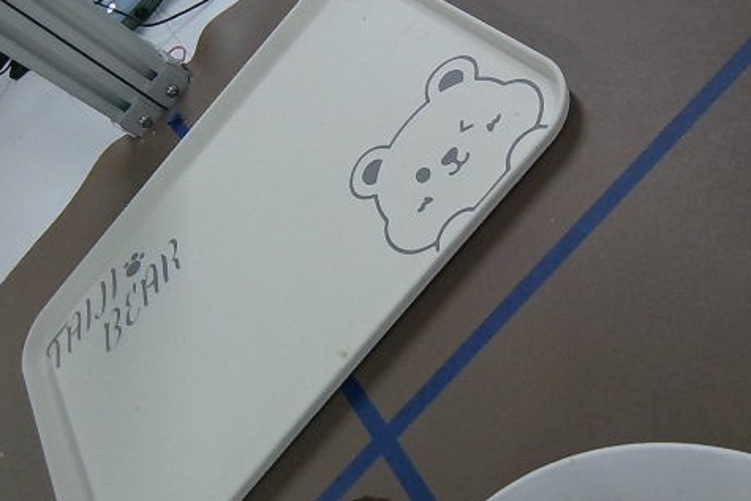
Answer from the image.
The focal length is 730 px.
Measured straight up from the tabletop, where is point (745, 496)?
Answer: ~1.4 inches
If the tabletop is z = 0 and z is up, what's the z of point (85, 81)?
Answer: ~2.4 inches
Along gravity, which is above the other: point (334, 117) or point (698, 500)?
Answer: point (698, 500)
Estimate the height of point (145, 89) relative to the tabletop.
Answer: ~1.0 inches
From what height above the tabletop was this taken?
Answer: ~11.2 inches
